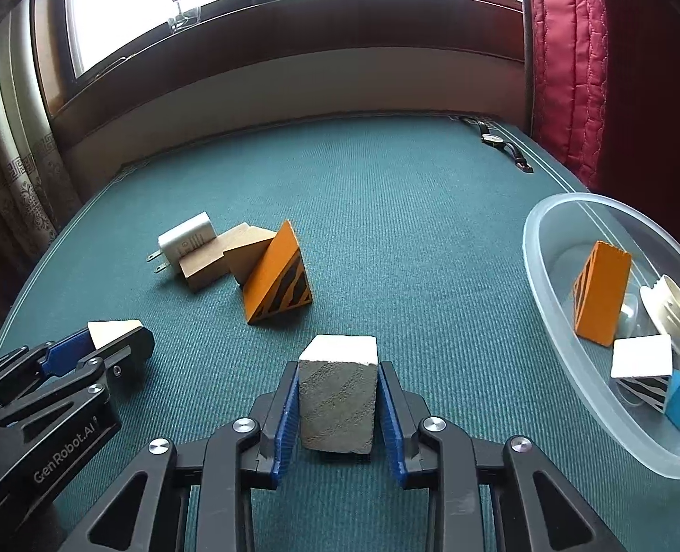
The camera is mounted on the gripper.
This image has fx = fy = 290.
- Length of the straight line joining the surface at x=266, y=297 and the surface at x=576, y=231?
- Straight line: 0.239 m.
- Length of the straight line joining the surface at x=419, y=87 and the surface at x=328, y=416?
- Straight line: 0.517 m.
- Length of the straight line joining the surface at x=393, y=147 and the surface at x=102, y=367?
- Straight line: 0.341 m.
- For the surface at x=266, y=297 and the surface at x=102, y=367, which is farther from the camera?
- That would be the surface at x=266, y=297.
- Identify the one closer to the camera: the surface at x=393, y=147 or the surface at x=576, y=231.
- It looks like the surface at x=576, y=231 is nearer.
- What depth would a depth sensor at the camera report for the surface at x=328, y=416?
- Roughly 0.102 m from the viewpoint.
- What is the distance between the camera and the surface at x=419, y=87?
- It's about 0.417 m away.
